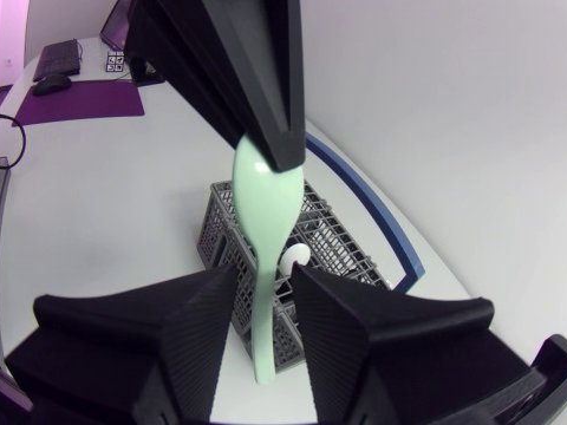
<question>Which of the spot at pixel (168, 34) or the spot at pixel (103, 155) is the shorter distance from the camera?</question>
<answer>spot at pixel (168, 34)</answer>
<question>From the camera, how far is the pale green spoon at (264, 218), in inches?</question>
<answer>3.1</answer>
<question>How much farther from the camera is the spot at pixel (376, 76) than the spot at pixel (236, 86), in inches?</question>
<answer>25.0</answer>
